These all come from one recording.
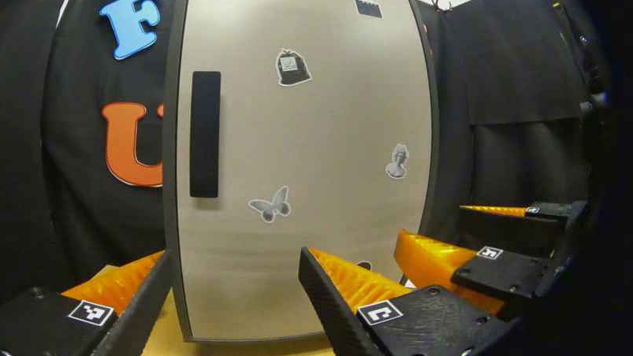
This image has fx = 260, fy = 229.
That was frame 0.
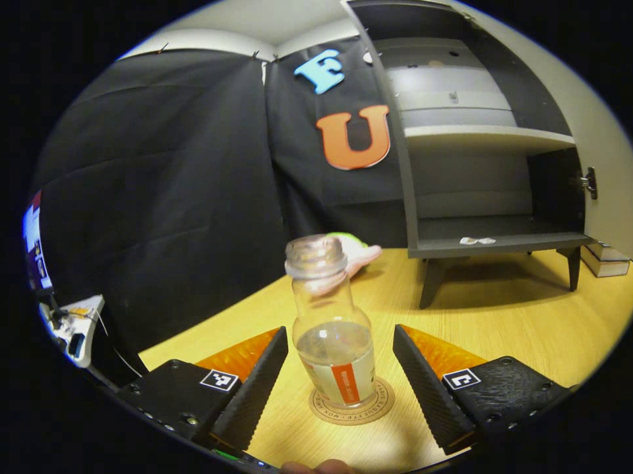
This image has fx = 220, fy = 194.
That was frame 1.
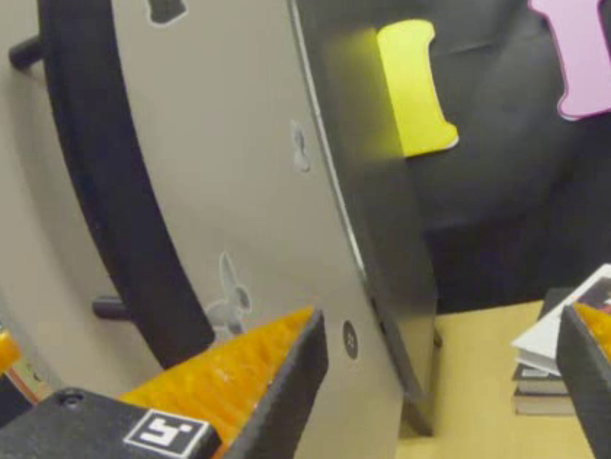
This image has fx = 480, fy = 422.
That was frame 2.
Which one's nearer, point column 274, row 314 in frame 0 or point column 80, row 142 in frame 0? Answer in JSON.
{"value": "point column 274, row 314 in frame 0"}
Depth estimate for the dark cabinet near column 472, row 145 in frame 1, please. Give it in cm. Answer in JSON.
{"value_cm": 27.6}
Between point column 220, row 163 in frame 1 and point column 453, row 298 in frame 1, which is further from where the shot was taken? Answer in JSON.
{"value": "point column 220, row 163 in frame 1"}
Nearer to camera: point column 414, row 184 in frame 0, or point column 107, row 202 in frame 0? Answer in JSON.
{"value": "point column 414, row 184 in frame 0"}
